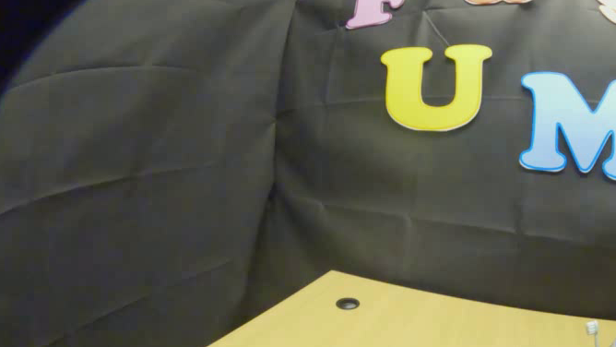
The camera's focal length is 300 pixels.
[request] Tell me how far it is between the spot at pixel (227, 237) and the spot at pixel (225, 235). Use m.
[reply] 0.011m.
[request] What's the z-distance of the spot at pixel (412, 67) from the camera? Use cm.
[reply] 91.2cm.
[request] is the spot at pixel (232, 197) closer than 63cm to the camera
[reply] Nope.
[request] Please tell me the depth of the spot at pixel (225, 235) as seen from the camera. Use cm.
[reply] 101.1cm.
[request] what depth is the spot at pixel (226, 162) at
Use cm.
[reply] 103.7cm.
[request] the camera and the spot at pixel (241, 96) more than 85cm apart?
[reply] Yep.
